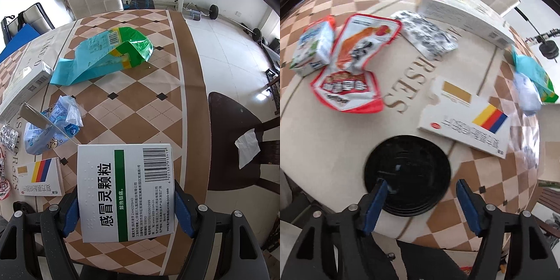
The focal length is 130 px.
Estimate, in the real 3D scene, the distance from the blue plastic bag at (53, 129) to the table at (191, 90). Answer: Around 23.7 centimetres
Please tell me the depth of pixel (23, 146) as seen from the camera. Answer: Around 22.3 centimetres
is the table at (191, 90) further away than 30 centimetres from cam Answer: No
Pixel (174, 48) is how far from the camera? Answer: Around 23.2 centimetres
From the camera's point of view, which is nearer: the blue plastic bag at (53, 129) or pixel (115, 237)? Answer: Pixel (115, 237)
